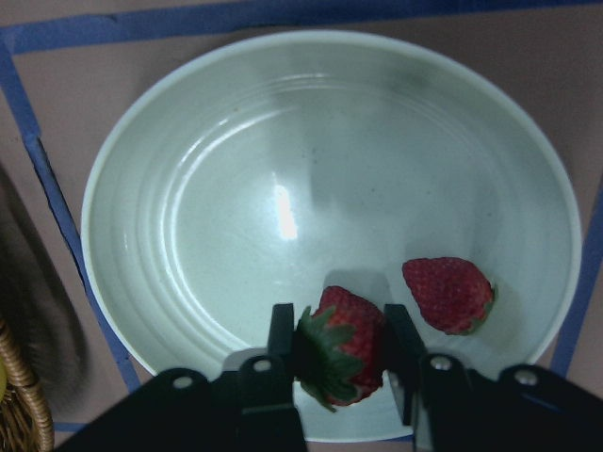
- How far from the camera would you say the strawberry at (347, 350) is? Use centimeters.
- The strawberry at (347, 350) sits about 12.9 centimeters away.
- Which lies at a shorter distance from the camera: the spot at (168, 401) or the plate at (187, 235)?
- The spot at (168, 401) is the nearer one.
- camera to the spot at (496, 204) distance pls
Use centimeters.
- Close to 17.1 centimeters.
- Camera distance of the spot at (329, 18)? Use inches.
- It's roughly 6.0 inches from the lens.
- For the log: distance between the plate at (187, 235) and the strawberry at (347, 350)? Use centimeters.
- About 9.7 centimeters.
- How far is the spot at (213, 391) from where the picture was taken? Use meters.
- Estimated at 0.102 meters.
